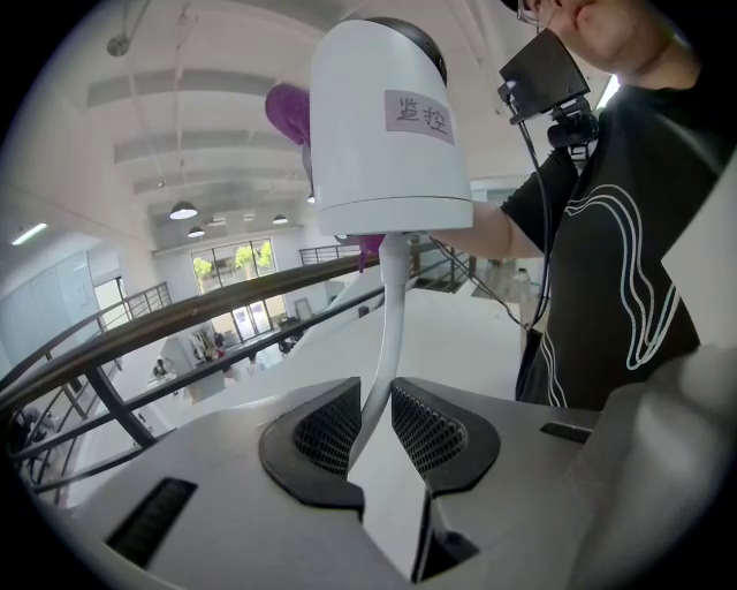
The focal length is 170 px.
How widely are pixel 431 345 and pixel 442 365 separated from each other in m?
0.11

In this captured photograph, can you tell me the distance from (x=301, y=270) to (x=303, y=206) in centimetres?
782.0

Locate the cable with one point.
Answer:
(386, 335)

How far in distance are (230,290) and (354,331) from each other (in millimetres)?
493

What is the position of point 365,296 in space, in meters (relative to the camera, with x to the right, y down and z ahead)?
(-0.056, 0.017, 1.034)

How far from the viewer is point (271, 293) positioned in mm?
607

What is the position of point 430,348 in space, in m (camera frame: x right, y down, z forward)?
(0.187, 0.186, 0.566)

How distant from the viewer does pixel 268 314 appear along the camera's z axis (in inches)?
299.82

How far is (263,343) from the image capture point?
0.62m

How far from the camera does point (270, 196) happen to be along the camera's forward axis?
17.943 ft

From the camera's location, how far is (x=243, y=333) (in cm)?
722.9

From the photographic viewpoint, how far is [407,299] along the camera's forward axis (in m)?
1.00

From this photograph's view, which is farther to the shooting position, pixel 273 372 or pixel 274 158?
pixel 274 158

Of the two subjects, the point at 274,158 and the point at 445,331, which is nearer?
the point at 445,331

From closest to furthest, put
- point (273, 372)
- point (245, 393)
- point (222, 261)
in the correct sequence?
point (245, 393) → point (273, 372) → point (222, 261)

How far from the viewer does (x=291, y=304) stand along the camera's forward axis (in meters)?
7.87

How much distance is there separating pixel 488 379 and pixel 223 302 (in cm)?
85.1

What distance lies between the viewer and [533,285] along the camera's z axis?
313.6cm
